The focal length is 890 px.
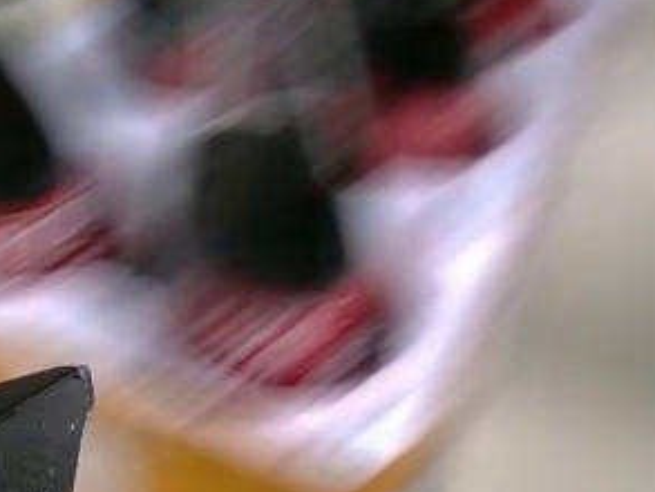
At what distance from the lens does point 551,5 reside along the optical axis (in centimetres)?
30.8

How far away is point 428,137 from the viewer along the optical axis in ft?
0.823

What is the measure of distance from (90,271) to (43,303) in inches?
0.59

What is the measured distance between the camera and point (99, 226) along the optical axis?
22.0 centimetres

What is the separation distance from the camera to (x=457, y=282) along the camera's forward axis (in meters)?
0.210

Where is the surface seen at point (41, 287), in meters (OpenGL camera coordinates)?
(-0.068, -0.010, -0.208)

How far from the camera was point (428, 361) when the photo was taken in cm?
19.3

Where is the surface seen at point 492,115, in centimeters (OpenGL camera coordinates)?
(4.7, 3.7, -25.6)

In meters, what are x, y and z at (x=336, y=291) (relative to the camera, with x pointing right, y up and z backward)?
(0.002, -0.010, -0.191)

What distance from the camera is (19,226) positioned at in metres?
0.215

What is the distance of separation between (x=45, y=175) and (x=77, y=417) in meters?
0.138

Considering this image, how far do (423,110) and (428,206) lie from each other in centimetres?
3.5

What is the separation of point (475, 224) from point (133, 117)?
10.9 cm

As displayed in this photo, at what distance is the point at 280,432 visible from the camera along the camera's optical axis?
7.28 inches

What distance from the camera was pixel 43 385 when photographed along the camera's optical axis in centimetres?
9.0

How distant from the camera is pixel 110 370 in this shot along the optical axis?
0.647 ft

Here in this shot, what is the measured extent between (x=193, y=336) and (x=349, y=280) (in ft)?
0.121
